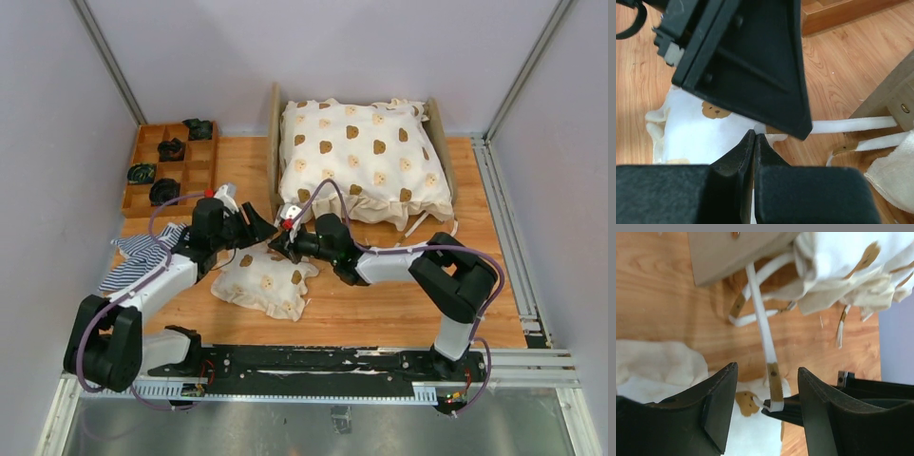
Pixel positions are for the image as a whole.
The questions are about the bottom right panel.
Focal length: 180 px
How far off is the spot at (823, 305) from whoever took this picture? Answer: ~23.7 centimetres
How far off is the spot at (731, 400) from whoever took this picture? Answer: ~12.5 centimetres
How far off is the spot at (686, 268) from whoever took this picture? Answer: ~21.2 centimetres
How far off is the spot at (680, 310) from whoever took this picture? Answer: ~20.8 centimetres
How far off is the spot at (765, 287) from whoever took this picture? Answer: ~29.3 centimetres
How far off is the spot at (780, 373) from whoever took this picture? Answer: ~31.9 centimetres
